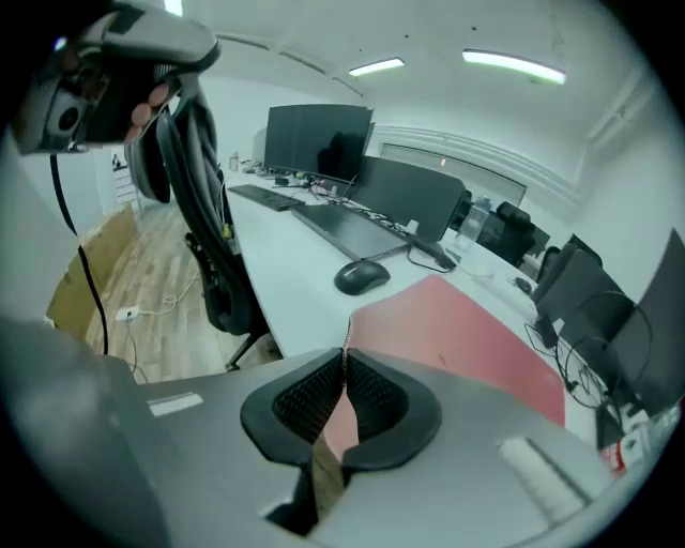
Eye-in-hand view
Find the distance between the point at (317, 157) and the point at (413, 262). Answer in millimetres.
688 mm
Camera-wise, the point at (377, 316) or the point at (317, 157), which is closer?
the point at (377, 316)
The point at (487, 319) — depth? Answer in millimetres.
281 mm
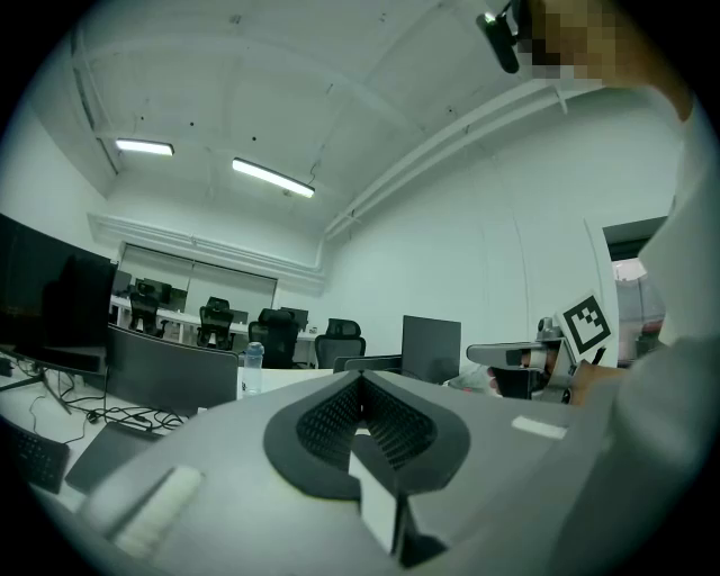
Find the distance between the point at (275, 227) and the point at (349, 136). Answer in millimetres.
2287 mm
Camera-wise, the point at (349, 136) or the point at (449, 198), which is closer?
the point at (449, 198)
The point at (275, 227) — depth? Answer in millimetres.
3242 mm
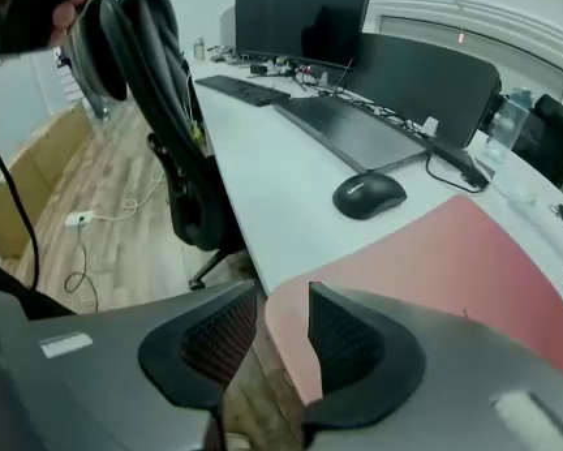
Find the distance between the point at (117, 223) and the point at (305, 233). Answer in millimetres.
1624 mm
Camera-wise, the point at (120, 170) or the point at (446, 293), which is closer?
the point at (446, 293)
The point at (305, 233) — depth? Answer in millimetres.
223 mm
